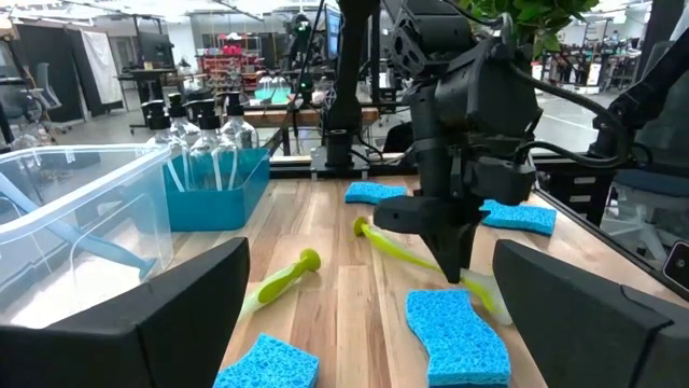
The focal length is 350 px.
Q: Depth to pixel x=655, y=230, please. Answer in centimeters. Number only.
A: 197
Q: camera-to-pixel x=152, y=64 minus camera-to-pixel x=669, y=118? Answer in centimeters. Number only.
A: 275
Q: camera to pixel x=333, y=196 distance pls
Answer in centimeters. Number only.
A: 66
